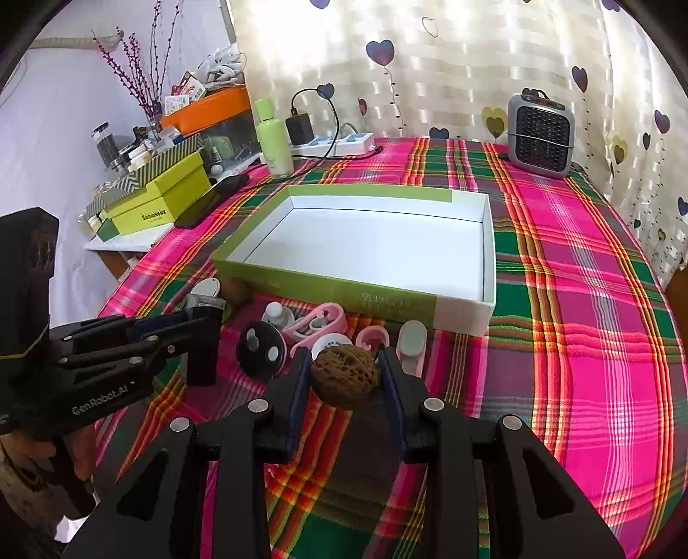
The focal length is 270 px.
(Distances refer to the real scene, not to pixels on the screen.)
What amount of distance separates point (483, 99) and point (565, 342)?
0.541 meters

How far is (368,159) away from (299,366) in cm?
42.7

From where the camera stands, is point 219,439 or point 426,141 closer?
point 219,439

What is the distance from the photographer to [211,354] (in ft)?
0.529

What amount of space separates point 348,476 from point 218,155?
0.720m

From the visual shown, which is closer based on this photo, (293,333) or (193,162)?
(293,333)

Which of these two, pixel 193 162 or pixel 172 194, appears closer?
pixel 172 194

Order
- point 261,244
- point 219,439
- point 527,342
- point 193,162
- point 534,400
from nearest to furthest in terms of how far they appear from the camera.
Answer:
point 219,439 < point 534,400 < point 527,342 < point 261,244 < point 193,162

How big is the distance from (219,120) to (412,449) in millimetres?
703

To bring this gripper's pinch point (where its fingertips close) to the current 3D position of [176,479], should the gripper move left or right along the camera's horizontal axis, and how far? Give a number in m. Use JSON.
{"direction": "left", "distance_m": 0.042}

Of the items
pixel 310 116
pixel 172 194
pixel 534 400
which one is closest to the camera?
pixel 534 400

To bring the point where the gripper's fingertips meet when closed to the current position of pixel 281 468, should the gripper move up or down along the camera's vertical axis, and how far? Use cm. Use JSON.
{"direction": "down", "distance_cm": 7.1}

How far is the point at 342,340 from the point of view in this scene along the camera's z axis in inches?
6.50

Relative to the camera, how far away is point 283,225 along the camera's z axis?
1.029 feet

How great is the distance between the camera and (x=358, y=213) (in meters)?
0.298

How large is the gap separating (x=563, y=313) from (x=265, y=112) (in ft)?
1.598

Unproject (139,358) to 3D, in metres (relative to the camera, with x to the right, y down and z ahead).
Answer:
(-0.101, 0.035, 0.100)

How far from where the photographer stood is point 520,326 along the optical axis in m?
0.161

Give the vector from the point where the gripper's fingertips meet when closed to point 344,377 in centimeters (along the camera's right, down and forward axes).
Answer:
(0.0, -0.1, -2.8)

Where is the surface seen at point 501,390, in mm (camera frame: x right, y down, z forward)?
(100, 64, 135)

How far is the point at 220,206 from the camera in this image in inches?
16.30

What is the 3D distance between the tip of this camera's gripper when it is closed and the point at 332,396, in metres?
0.028

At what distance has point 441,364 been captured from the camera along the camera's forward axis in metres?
0.159

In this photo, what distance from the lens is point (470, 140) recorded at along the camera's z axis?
0.483m

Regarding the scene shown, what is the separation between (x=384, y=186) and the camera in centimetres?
27.0

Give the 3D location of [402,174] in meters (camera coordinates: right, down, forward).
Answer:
(0.089, -0.169, 0.360)

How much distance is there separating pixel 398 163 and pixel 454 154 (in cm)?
11.6
